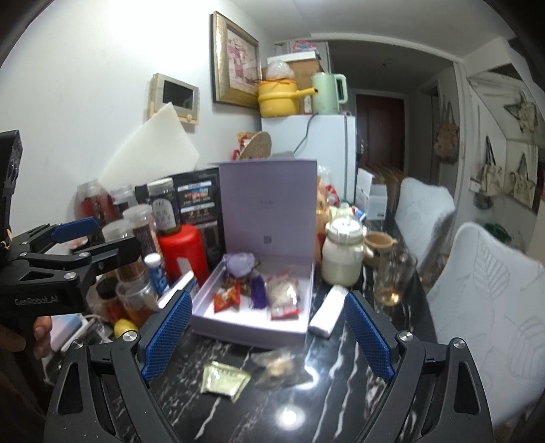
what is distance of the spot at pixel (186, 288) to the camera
15.0 in

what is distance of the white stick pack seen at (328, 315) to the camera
14.6 in

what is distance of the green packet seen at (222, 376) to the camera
10.6 in

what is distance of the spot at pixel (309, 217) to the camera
17.9 in

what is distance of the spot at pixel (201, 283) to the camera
18.1 in

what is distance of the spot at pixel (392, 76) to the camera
73.1 in

